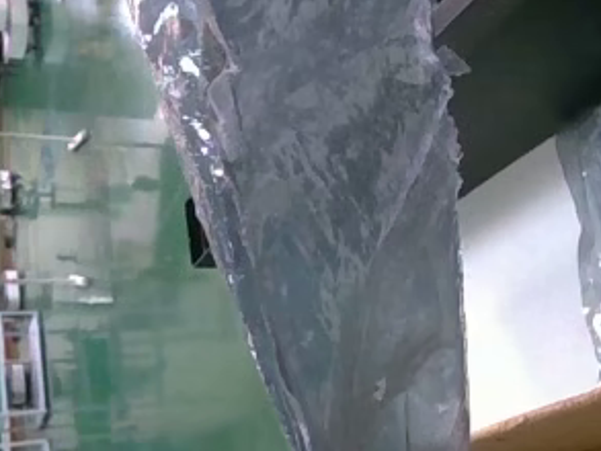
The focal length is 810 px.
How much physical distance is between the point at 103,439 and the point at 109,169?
160.6 centimetres

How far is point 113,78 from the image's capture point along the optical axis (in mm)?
4586

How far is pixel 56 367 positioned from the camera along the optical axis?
5896 millimetres

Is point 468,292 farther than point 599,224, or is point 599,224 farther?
point 468,292

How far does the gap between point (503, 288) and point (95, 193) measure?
15.061 feet

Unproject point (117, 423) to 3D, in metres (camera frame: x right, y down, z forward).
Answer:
(-1.030, 1.119, 4.462)

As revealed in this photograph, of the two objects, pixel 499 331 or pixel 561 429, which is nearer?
pixel 561 429

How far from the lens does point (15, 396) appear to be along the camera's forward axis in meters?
6.10

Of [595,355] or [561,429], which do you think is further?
[595,355]

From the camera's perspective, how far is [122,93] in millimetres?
4457

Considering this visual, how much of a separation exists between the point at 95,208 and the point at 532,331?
4.62 m

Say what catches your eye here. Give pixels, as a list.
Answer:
- packaging (308, 189)

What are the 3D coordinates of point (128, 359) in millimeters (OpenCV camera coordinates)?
(-923, 723, 4276)

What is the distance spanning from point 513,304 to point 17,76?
714.8 cm

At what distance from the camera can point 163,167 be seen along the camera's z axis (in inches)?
150.66

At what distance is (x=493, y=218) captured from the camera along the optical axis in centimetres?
57.9

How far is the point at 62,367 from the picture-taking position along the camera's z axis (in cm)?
575.1

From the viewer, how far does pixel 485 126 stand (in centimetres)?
49.0
